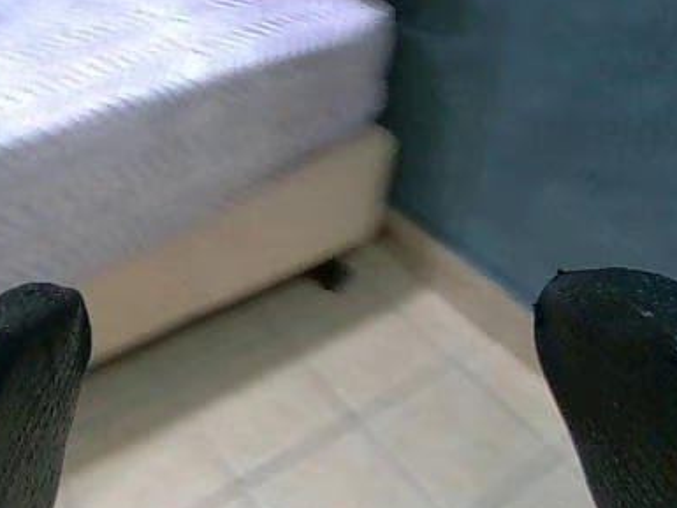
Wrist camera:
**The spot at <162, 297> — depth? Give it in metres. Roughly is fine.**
The depth is 0.89 metres.

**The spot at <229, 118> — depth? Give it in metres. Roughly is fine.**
The depth is 0.80 metres.

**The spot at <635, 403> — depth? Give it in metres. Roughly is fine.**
The depth is 0.08 metres.

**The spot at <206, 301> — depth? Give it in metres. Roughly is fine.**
The depth is 0.95 metres.

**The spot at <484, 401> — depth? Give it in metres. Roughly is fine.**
The depth is 1.01 metres.

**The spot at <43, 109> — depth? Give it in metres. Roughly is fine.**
The depth is 0.69 metres.

